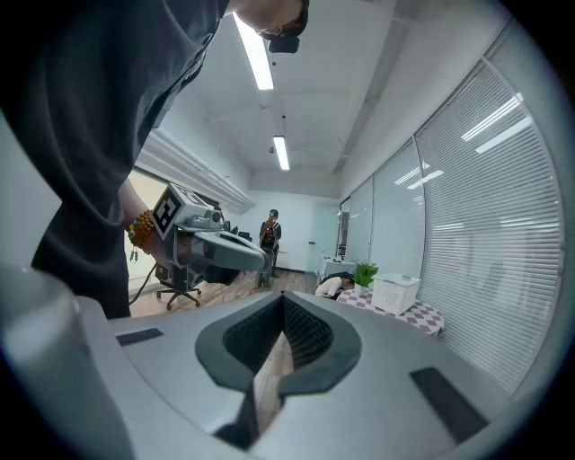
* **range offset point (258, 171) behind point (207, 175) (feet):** 7.7
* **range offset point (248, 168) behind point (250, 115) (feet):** 6.9
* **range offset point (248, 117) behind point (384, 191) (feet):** 1.9
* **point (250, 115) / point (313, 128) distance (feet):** 4.6
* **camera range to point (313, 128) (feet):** 8.7
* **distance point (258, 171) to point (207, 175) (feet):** 8.5
